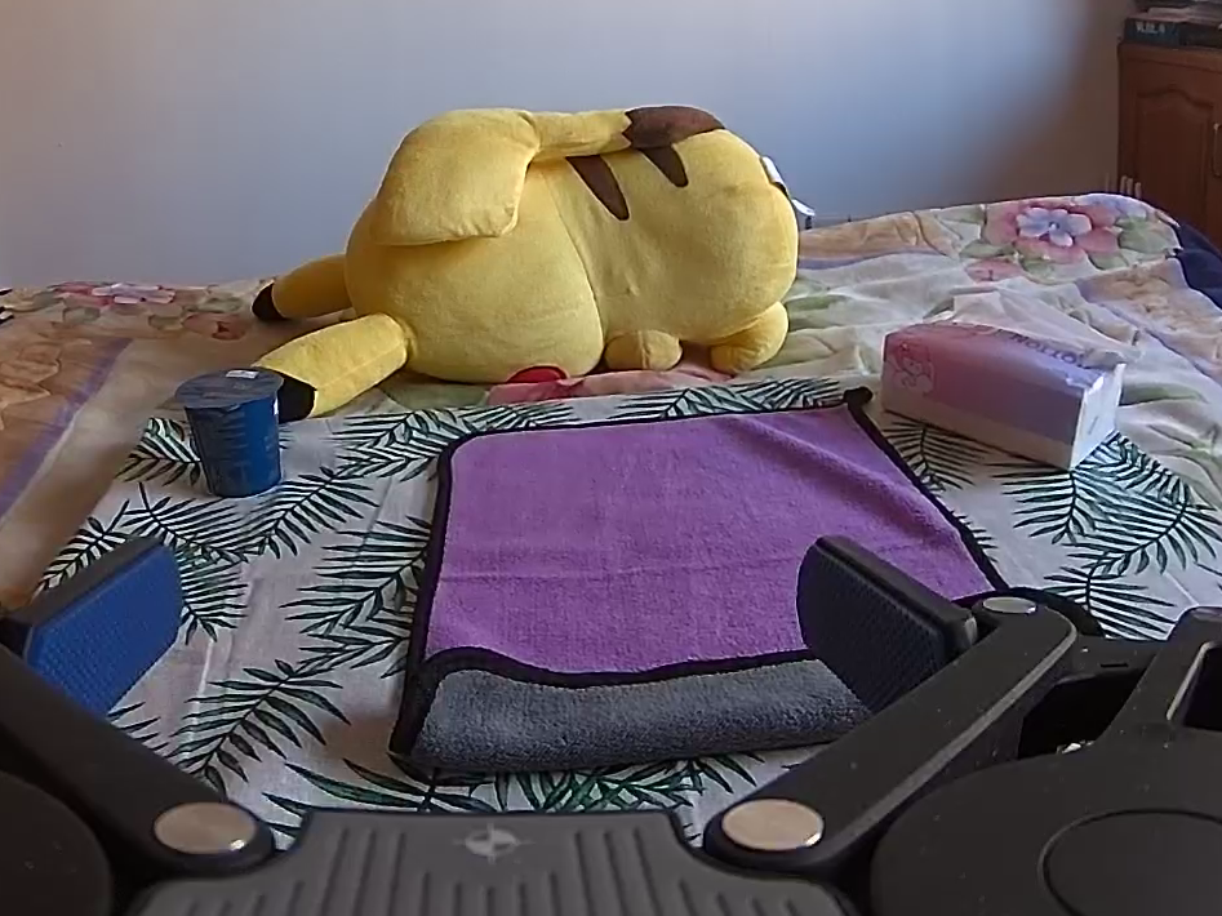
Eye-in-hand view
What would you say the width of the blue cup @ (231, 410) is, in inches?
2.0 inches

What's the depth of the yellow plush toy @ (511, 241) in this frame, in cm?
71.4 centimeters

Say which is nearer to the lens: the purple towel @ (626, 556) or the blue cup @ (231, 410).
the purple towel

